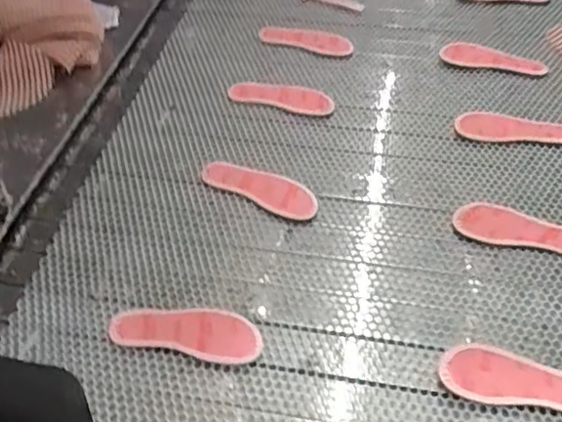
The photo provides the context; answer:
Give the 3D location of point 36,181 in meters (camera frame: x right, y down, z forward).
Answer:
(-0.454, -0.055, 1.068)

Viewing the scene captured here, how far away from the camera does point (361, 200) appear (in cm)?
103.1

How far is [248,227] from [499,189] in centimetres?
45.0

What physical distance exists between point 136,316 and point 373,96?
669 millimetres

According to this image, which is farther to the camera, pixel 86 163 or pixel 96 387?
pixel 86 163

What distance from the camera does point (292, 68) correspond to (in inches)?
51.14

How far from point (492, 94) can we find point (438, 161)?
0.222 meters

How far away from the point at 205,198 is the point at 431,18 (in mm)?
753

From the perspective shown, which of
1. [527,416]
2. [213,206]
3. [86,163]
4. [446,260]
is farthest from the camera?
[86,163]

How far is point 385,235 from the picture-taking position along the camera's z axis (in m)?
0.980

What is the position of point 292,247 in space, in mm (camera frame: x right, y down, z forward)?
(19, 62, 971)

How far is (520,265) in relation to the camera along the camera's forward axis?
3.010 feet

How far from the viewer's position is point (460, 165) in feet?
3.548

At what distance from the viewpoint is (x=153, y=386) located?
82.4cm

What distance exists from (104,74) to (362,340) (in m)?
0.843

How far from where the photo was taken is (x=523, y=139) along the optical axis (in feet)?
3.641

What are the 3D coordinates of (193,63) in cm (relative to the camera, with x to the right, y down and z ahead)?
(-19.1, -32.4, 126.1)

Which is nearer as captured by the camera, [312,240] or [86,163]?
[312,240]

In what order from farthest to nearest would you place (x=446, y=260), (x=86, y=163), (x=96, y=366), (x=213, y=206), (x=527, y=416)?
1. (x=86, y=163)
2. (x=213, y=206)
3. (x=446, y=260)
4. (x=96, y=366)
5. (x=527, y=416)

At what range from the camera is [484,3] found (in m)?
1.408

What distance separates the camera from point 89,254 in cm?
97.6

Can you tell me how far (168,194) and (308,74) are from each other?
1.507 feet

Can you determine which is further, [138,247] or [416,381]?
[138,247]
